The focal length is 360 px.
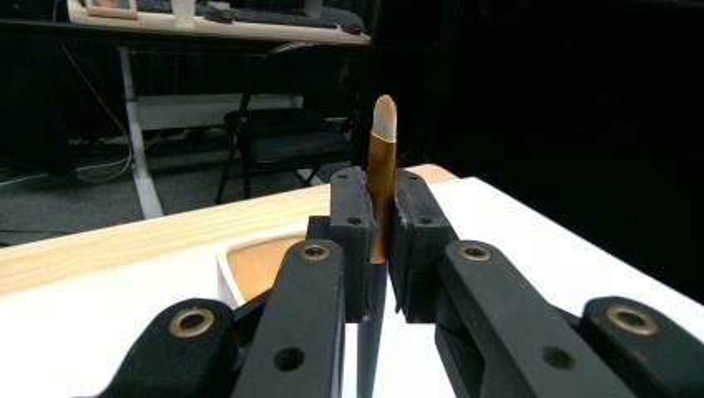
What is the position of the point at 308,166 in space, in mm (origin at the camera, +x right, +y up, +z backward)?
(-148, 110, -1226)

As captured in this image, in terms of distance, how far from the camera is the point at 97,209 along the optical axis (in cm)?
142.5

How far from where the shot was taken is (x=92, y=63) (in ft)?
5.07

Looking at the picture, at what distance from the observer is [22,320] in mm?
301

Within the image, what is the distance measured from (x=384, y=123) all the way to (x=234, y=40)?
3.439ft

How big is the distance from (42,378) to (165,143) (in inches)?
74.17

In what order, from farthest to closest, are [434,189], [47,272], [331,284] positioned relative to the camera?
[434,189] > [47,272] > [331,284]

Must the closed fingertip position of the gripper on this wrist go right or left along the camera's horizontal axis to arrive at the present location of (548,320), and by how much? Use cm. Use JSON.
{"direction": "right", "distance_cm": 2.1}

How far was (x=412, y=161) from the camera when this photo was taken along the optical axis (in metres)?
1.58

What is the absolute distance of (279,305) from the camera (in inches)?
2.34

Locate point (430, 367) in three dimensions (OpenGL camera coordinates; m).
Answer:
(0.071, -0.152, -0.323)

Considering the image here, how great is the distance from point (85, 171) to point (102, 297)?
5.354ft

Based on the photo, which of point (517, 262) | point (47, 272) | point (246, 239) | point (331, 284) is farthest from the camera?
point (517, 262)

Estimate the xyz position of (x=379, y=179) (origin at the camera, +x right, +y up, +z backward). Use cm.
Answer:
(0.8, 0.5, -10.0)

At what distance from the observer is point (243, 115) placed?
110.6cm

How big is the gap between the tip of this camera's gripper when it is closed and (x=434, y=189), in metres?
0.52

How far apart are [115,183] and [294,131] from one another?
906mm

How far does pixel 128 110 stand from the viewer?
4.604ft

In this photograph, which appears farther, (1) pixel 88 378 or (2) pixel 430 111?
(2) pixel 430 111

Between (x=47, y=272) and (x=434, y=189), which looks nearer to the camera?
(x=47, y=272)

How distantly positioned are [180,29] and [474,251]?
3.658 feet

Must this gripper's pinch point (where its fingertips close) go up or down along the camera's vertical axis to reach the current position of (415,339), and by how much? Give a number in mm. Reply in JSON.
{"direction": "down", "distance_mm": 128}

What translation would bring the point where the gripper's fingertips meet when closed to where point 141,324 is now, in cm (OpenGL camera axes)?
(-19.4, -10.3, -20.2)

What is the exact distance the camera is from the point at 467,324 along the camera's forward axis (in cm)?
6.5

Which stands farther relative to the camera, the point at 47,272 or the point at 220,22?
the point at 220,22

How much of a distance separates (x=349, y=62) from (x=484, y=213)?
724 millimetres

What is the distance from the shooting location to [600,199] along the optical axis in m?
1.03
